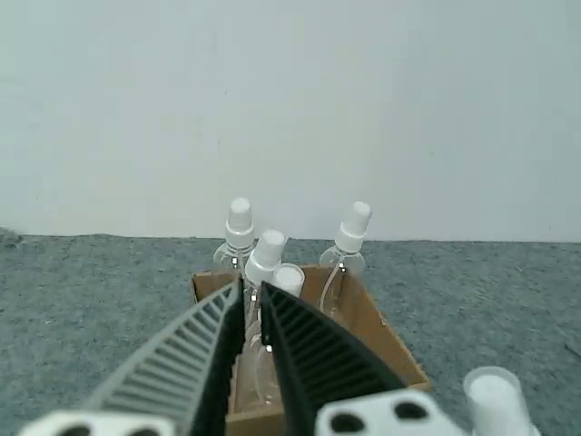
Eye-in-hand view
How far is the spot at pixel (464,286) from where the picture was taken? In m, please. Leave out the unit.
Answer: 0.497
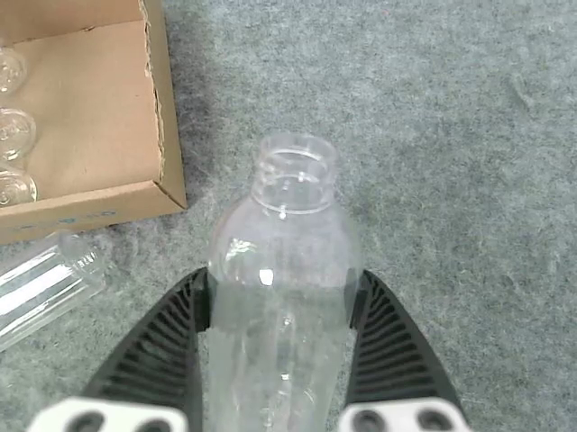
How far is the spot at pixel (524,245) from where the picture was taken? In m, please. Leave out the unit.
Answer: 0.232
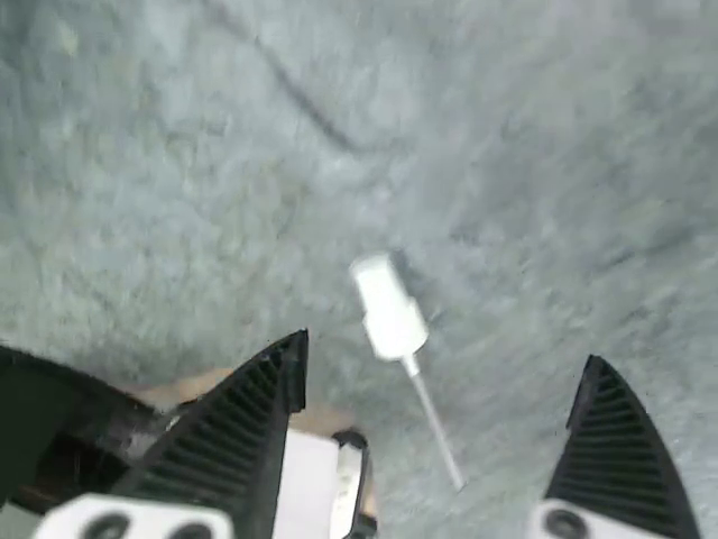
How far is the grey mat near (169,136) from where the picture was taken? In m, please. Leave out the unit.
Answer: 0.190
